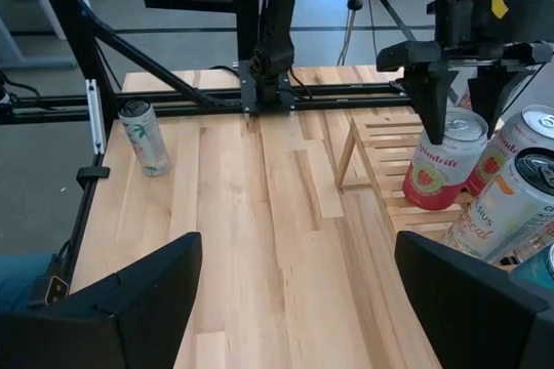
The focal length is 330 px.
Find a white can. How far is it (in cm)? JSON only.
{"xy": [539, 183], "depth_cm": 26.2}
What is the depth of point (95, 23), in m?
0.597
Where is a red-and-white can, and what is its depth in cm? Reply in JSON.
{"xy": [539, 127], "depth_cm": 35.8}
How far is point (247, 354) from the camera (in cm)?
47.2
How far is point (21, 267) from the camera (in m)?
0.624
